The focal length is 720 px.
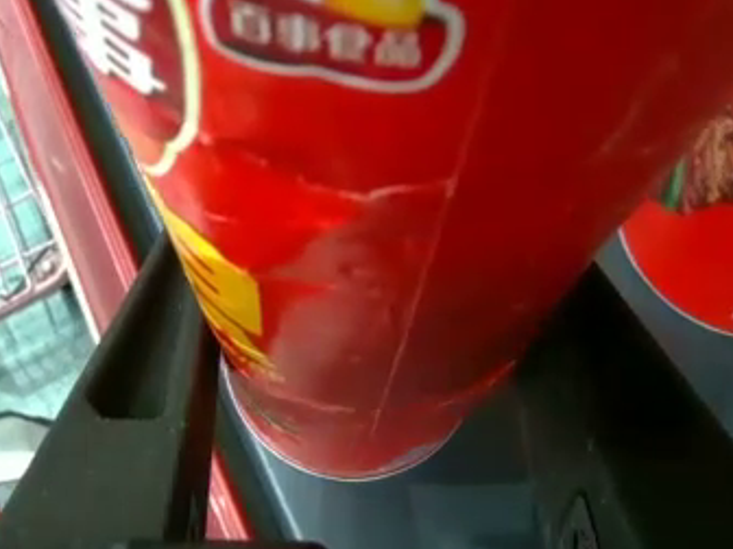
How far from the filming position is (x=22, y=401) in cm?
99.9

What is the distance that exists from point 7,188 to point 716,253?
3.681 feet

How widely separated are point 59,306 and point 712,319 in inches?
39.32

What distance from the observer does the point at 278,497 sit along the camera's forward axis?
0.600ft

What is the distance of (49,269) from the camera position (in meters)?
0.992

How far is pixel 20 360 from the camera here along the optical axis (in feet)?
3.318

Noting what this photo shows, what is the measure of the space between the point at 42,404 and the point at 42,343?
88mm

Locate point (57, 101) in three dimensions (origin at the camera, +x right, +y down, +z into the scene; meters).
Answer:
(-0.124, -0.070, 0.273)

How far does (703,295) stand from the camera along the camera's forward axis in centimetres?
20.1

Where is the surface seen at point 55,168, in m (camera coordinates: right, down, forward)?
(-0.129, -0.044, 0.282)

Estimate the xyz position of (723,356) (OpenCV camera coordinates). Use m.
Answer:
(0.099, 0.022, 0.210)

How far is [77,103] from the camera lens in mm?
275

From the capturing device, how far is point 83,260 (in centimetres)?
27.8

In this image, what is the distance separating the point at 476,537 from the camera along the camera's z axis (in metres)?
0.182

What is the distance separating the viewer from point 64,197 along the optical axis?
0.924 feet
